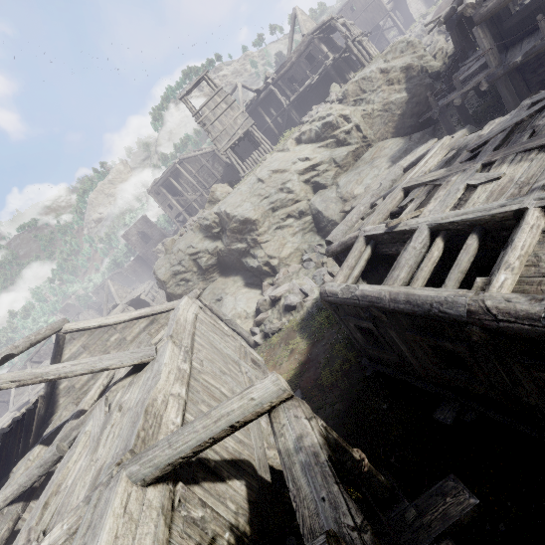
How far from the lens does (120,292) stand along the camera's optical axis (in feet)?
126

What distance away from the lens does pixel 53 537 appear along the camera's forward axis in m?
4.11

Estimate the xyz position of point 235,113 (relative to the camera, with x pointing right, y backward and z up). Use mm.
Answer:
(-3173, -26407, 13235)

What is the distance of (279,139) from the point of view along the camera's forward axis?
107 ft

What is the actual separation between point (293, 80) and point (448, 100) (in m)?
29.7

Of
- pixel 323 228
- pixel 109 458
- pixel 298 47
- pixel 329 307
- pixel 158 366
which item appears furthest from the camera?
pixel 298 47

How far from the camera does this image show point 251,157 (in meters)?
27.3

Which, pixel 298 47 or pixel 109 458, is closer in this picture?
pixel 109 458

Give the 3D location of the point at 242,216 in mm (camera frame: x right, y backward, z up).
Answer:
(-1911, -19461, 3462)

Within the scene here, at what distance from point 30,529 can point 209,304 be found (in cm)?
1135

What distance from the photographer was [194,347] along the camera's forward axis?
9.69 m

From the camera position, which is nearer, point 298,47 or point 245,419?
point 245,419

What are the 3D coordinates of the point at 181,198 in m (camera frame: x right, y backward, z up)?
(-13.77, -47.08, 11.16)

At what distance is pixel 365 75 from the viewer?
72.0 feet

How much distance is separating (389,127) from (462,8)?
8.84m

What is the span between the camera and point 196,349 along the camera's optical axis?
31.8ft

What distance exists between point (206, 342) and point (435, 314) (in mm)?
7414

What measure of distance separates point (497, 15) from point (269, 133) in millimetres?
23530

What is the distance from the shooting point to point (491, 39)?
13.0 meters

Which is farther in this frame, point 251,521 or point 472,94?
point 472,94

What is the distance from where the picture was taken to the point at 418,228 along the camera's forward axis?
25.0 feet

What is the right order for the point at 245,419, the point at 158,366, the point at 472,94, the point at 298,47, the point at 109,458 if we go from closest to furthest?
the point at 245,419 → the point at 109,458 → the point at 158,366 → the point at 472,94 → the point at 298,47

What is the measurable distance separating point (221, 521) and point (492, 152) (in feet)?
30.9
